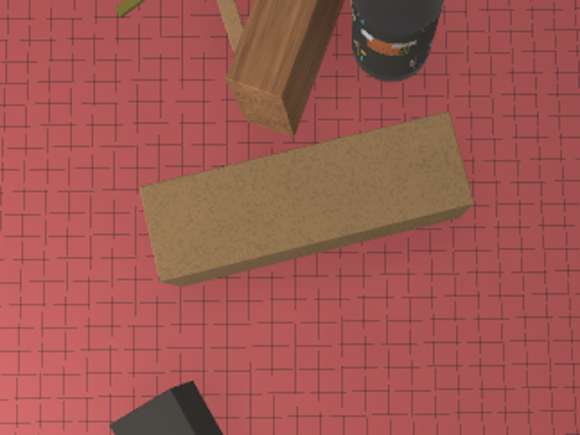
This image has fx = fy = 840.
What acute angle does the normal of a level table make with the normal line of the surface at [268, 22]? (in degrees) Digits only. 0
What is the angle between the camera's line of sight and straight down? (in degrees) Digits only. 8
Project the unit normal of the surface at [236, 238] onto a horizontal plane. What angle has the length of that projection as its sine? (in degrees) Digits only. 0
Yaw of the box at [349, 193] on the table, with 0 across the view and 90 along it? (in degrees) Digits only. 13
